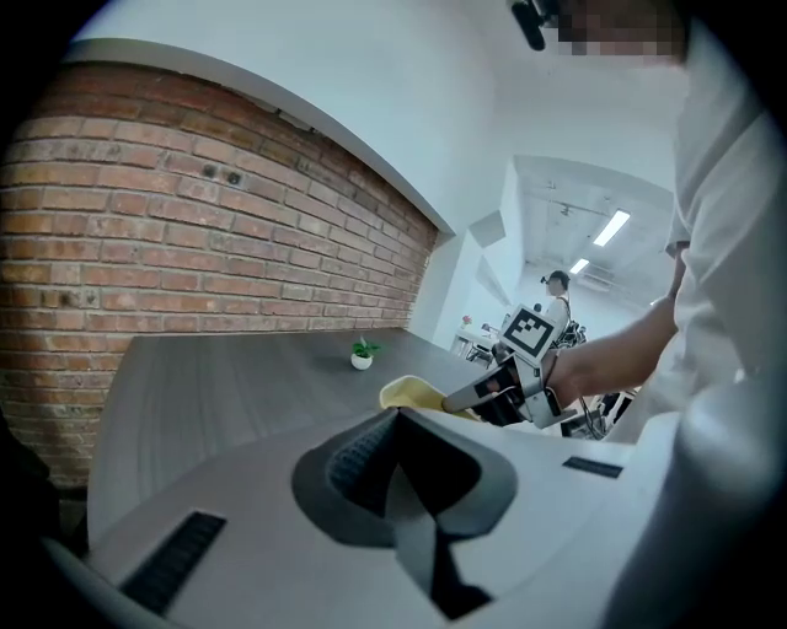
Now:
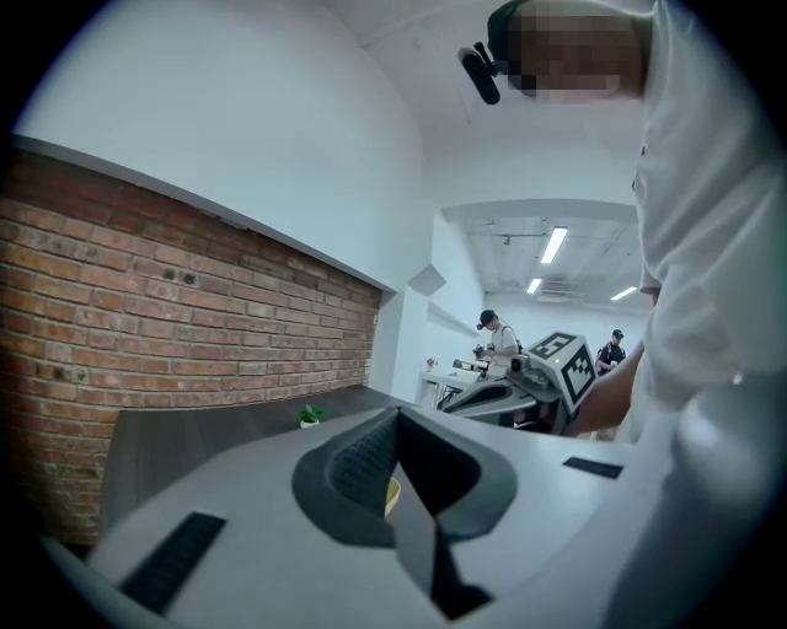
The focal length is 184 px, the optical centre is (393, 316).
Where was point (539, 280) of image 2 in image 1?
[585, 262]
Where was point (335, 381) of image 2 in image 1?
[378, 320]
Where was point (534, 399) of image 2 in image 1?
moved
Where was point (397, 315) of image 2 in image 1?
[453, 260]
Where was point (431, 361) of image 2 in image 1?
[466, 319]
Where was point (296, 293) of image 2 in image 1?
[355, 213]
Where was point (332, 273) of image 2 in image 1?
[394, 199]
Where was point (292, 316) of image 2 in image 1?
[347, 239]
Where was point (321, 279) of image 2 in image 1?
[382, 203]
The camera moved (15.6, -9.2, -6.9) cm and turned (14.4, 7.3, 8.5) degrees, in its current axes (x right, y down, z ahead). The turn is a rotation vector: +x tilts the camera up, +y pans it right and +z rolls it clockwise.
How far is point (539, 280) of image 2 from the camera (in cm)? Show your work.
Match in image 1: (585, 262)
Lens distortion: too large to triangulate
Estimated depth ≈ 393.8 cm
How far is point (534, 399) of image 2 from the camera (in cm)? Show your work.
Match in image 1: it moved, so can't triangulate
Estimated depth ≈ 16.6 cm
